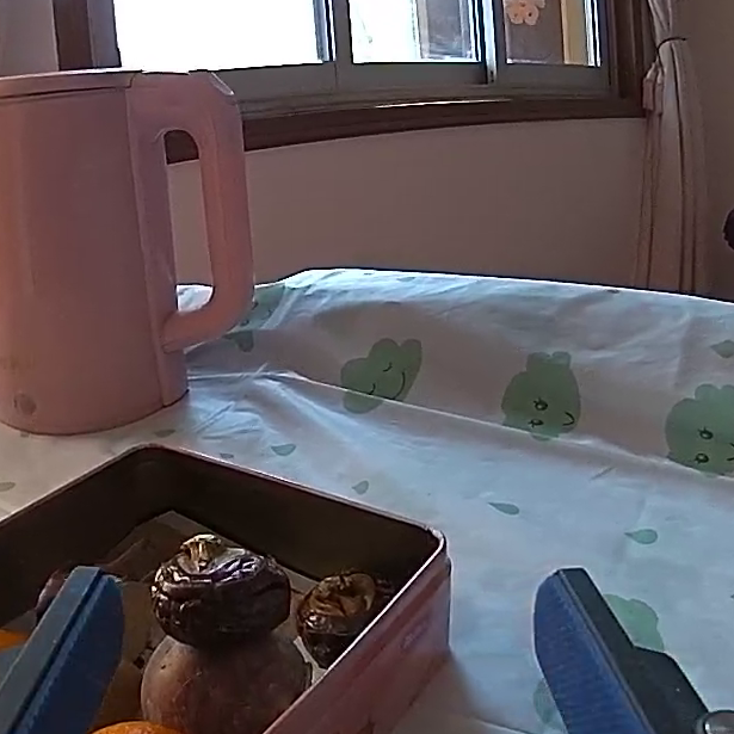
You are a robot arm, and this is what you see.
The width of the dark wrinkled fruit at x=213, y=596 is 36 millimetres.
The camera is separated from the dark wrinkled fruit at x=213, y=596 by 184 millimetres.
